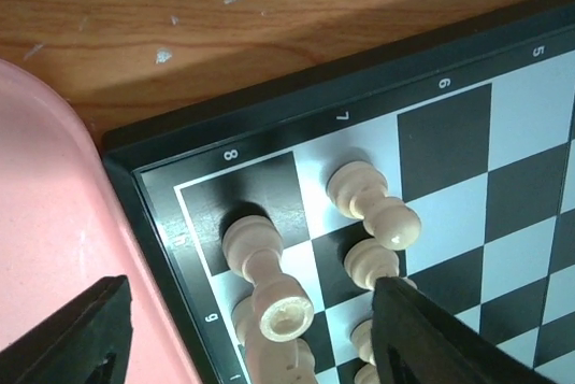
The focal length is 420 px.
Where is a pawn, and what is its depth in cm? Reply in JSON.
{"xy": [357, 188], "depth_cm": 11.2}
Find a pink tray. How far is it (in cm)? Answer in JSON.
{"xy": [18, 224], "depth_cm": 11.5}
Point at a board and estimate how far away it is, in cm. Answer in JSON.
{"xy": [474, 113], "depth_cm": 12.5}
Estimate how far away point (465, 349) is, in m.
0.060
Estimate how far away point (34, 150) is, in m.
0.108
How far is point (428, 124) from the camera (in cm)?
12.2
